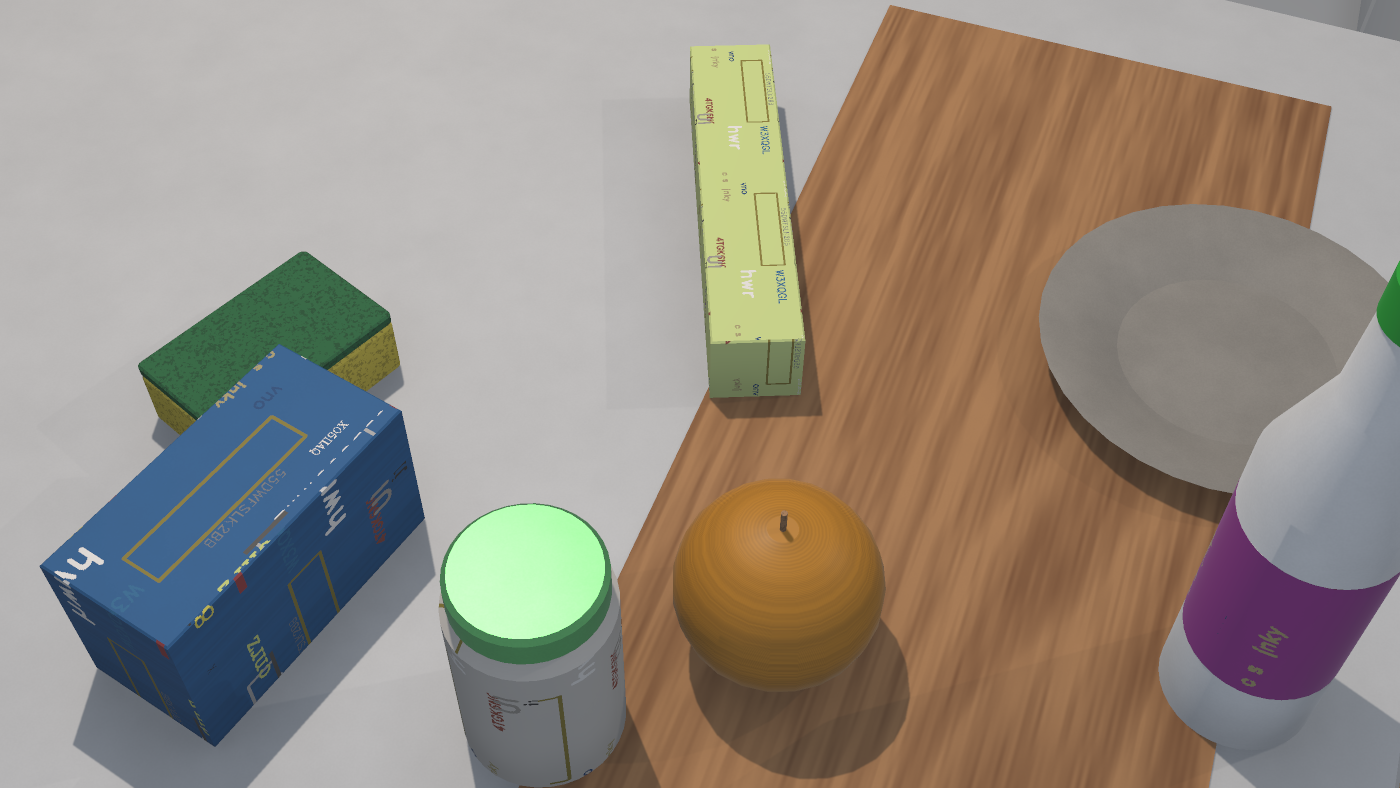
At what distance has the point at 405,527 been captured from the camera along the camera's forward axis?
2.208 ft

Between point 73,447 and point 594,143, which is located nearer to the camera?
point 73,447

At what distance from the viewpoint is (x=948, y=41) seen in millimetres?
890

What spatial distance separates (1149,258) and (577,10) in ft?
1.149

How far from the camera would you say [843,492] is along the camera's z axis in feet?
2.280

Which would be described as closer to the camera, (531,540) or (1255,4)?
(531,540)

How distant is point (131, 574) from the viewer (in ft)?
1.897

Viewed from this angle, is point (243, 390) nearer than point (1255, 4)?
Yes

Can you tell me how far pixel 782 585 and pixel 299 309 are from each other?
26.8cm

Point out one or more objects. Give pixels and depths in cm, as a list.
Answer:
- box [744,225]: 74.3 cm
- jar [534,643]: 52.6 cm

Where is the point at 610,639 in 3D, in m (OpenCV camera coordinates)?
(-0.031, 0.084, 0.552)

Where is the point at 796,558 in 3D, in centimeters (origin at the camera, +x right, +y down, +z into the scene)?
(3.5, 6.0, 58.4)

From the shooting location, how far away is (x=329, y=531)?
0.620 meters

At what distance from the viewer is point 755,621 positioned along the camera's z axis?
582 millimetres

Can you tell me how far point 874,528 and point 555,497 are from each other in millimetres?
138

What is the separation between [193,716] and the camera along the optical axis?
0.603 m

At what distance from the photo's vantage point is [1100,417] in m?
0.702

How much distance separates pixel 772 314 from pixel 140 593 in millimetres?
288
